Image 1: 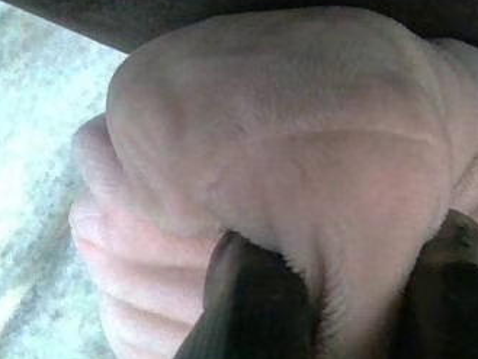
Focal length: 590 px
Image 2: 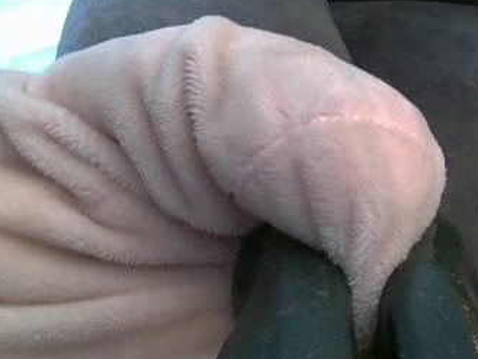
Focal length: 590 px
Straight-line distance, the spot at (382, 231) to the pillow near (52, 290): 63mm.
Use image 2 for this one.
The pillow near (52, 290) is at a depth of 106mm.
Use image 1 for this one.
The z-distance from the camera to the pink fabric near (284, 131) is 71mm.
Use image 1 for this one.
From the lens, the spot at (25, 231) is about 451mm away.
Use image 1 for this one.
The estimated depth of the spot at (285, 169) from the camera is 70mm.
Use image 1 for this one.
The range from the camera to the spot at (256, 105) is 74mm.
